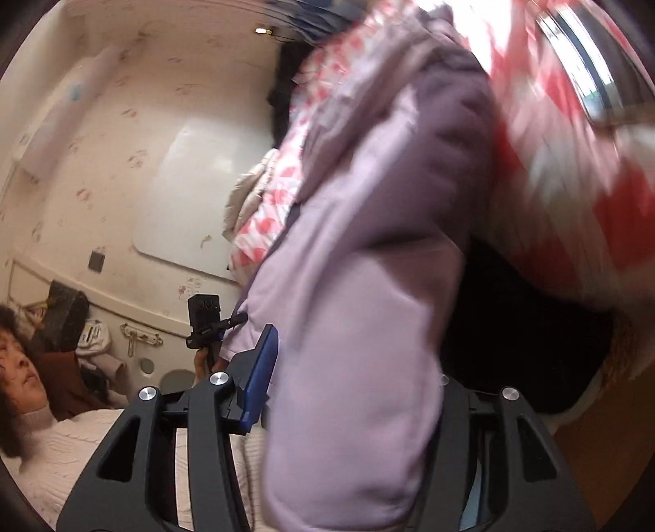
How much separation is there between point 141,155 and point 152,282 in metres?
0.707

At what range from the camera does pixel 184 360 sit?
1.072 metres

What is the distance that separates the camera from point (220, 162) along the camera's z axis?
3.801 ft

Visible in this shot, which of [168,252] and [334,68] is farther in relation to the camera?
[168,252]

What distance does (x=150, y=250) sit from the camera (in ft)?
3.348

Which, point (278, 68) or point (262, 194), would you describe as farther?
point (278, 68)

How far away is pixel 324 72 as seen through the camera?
890mm

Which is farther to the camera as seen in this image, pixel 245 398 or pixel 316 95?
pixel 316 95

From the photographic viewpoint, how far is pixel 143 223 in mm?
1008

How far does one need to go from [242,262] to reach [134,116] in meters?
1.237

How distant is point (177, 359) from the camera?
41.55 inches

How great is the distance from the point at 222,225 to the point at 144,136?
758 mm

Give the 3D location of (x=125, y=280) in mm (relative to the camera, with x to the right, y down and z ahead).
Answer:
(-987, 63, 956)

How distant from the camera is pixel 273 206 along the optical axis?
80.5 cm

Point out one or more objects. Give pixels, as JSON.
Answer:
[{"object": "bed", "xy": [559, 232]}, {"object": "person", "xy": [29, 389]}]

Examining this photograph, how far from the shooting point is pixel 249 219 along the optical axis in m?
0.870

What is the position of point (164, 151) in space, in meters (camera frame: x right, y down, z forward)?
(-0.872, -0.626, 1.052)

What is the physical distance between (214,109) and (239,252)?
969 mm
